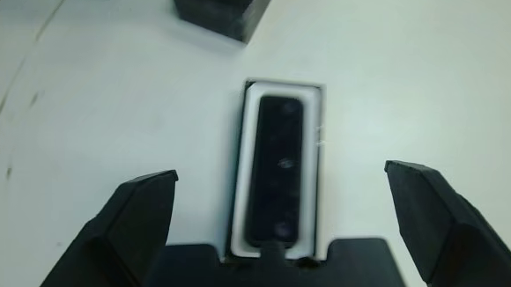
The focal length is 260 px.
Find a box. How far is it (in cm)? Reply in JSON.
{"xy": [241, 186], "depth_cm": 14.1}
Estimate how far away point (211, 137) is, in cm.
16.6
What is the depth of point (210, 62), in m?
0.177
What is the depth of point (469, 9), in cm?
20.9
